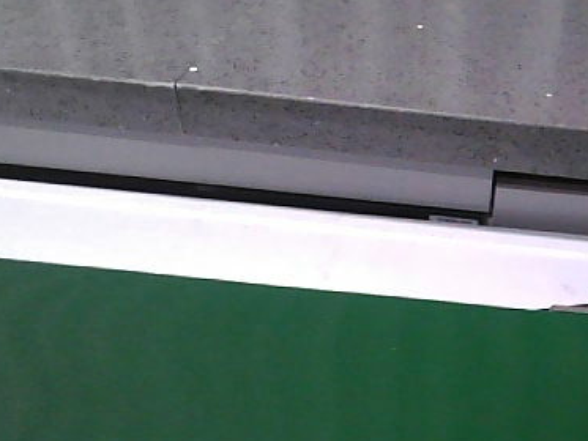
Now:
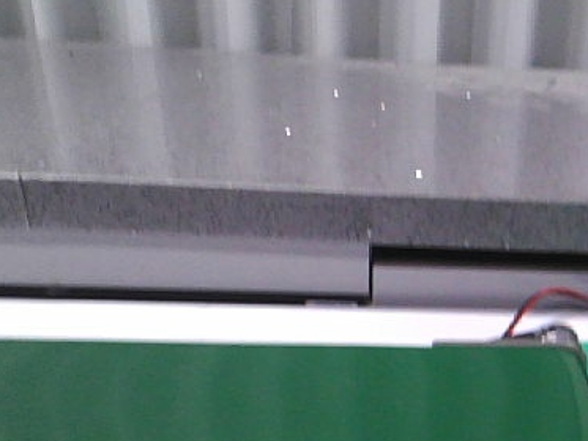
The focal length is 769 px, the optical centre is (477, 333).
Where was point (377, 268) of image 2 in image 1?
[500, 188]
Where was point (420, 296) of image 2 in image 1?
[538, 218]
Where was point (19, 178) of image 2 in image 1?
[174, 86]
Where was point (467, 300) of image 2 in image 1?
[584, 224]
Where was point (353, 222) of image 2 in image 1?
[481, 148]
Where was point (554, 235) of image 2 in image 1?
out of view
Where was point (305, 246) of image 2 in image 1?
[432, 164]
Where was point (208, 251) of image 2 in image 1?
[342, 162]
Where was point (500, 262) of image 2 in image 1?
out of view
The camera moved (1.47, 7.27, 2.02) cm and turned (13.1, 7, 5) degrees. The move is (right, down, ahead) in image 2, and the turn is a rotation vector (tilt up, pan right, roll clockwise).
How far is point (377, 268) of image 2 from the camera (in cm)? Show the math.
Same point in image 1: (500, 188)
Lens distortion: small
Without the rotation = (500, 188) rotated by (-13.1, -7, -5) degrees = (401, 368)
Parallax in y = 368 - 268 = 100 px
Pixels from centre = 368 - 333 = 35 px
Depth = (focal length * move down - pixels from centre * move ahead) / parallax = (769 * 7.27 - 35 * 2.02) / 100 = (5590.63 - 70.7) / 100 = 5519.93 / 100 = 55.2 cm
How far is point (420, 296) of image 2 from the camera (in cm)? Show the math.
Same point in image 1: (538, 218)
Lens distortion: small
Without the rotation = (538, 218) rotated by (-13.1, -7, -5) degrees = (441, 394)
Parallax in y = 394 - 296 = 98 px
Pixels from centre = 394 - 333 = 61 px
Depth = (focal length * move down - pixels from centre * move ahead) / parallax = (769 * 7.27 - 61 * 2.02) / 98 = (5590.63 - 123.22) / 98 = 5467.41 / 98 = 55.8 cm
